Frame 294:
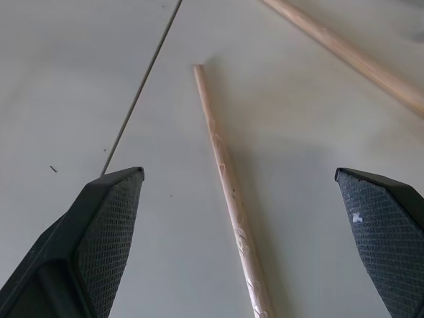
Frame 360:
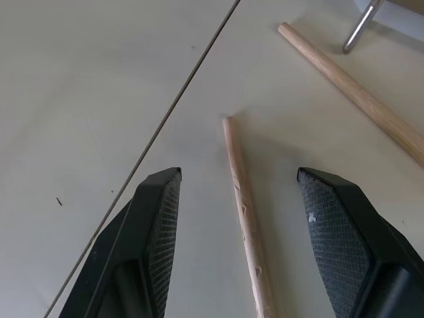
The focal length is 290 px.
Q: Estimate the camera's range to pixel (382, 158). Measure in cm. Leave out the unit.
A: 9.8
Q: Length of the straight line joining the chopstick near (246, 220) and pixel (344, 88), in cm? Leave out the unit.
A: 6.1
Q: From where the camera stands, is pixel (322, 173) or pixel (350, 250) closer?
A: pixel (350, 250)
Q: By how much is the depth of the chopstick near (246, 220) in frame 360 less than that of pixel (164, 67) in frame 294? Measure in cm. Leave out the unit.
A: 2.2
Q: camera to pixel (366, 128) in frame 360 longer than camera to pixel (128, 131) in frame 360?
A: no
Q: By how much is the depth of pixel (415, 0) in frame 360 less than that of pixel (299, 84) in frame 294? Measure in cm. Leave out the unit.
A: 2.7
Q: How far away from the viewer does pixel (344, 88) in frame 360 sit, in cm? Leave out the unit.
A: 10.4
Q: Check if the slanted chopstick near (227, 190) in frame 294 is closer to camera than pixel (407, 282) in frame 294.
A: no
